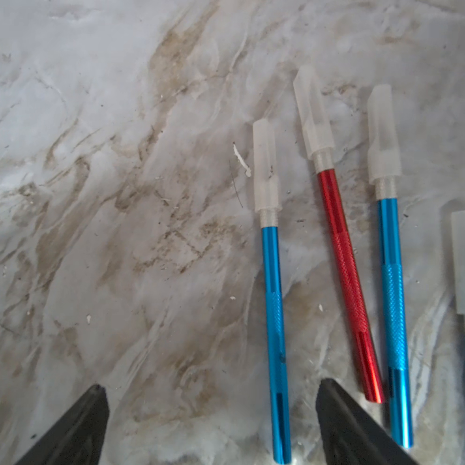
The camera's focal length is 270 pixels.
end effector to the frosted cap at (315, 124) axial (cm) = 7.0
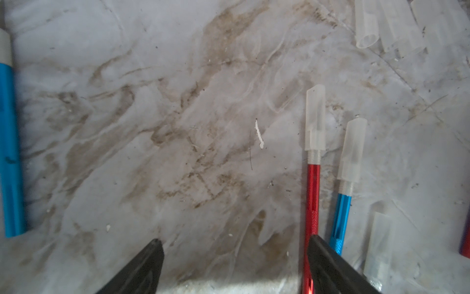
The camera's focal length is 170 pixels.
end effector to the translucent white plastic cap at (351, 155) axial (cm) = 3.7
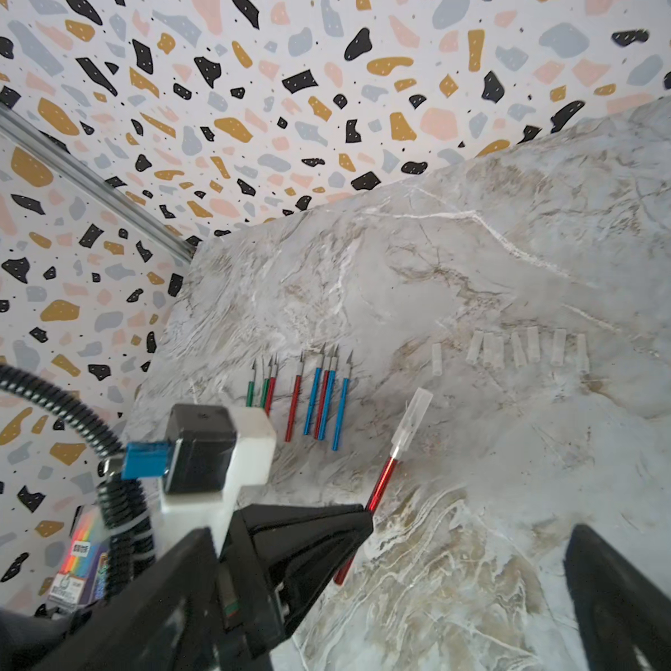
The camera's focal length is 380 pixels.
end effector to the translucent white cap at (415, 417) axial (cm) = 14.9
